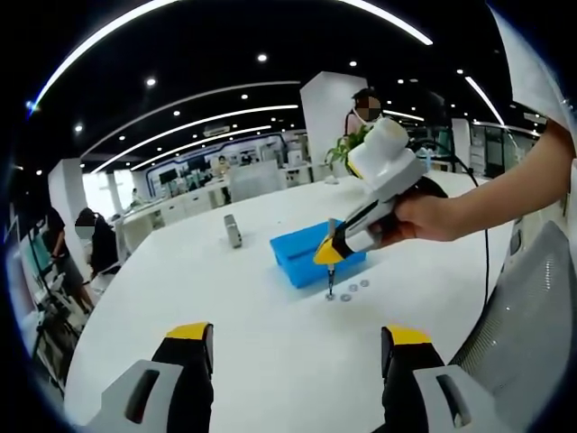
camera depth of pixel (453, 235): 168 mm
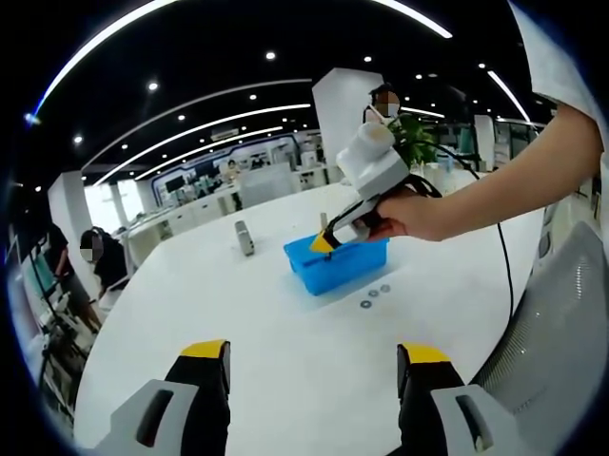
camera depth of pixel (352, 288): 321 mm
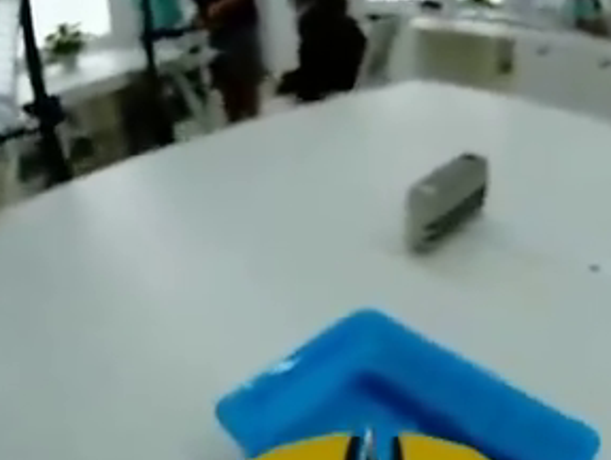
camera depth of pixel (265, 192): 581 mm
